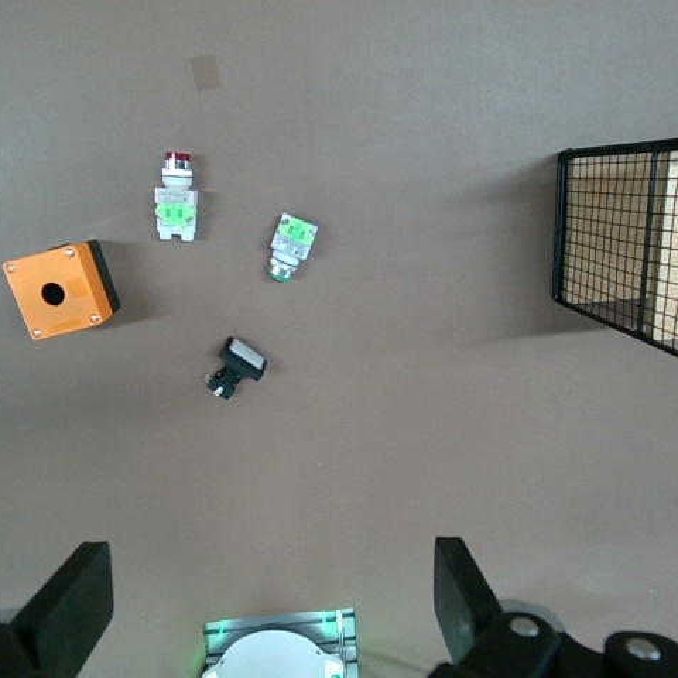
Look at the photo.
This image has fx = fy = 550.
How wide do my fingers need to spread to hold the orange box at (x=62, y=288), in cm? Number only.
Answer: 8.8
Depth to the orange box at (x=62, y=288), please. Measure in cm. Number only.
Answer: 51.1
